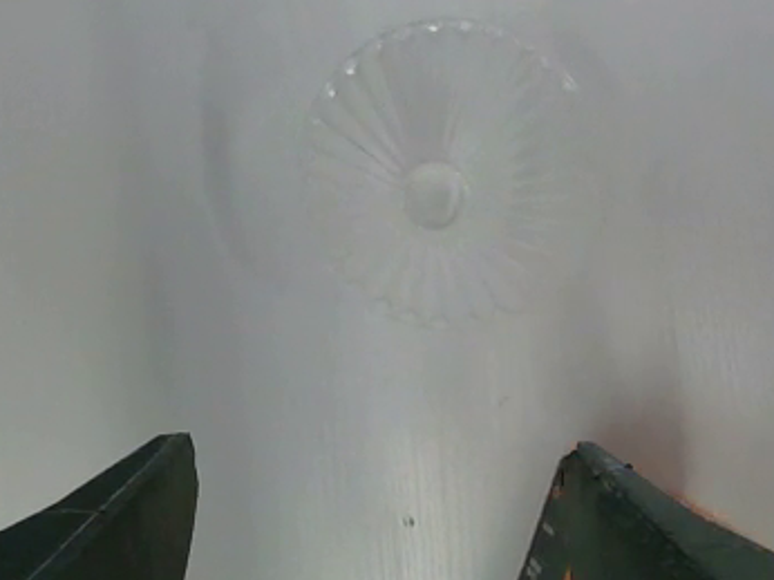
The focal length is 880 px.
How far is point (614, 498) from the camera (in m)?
0.117
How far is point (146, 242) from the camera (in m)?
0.346
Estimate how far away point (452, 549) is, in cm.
35.7
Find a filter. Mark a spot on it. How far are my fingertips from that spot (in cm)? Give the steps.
Where the fingertips would meet: pixel (372, 466), depth ≈ 14.9 cm
Filter: pixel (448, 139), depth ≈ 34.7 cm
Forward = object depth - fingertip depth = 34.7 - 14.9 = 19.8 cm
Right of the fingertips ≈ 3.1 cm
Down from the fingertips ≈ -10.3 cm
Distance = √(forward² + right² + down²) = √(19.8² + 3.1² + (-10.3)²) = 22.5 cm
